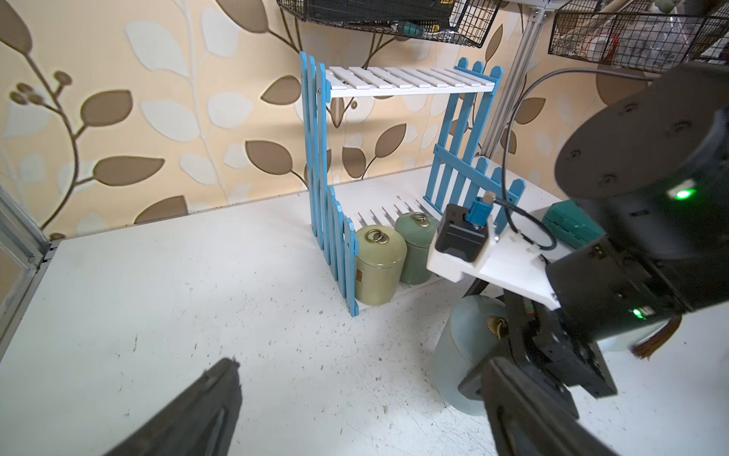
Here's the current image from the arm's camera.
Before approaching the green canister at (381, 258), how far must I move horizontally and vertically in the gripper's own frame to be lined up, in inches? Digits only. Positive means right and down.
[0.9, 3.9]
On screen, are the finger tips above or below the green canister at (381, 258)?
below
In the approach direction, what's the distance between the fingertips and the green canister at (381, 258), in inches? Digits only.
8.6
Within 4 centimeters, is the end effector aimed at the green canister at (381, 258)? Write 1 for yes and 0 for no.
0
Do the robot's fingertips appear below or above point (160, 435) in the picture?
above
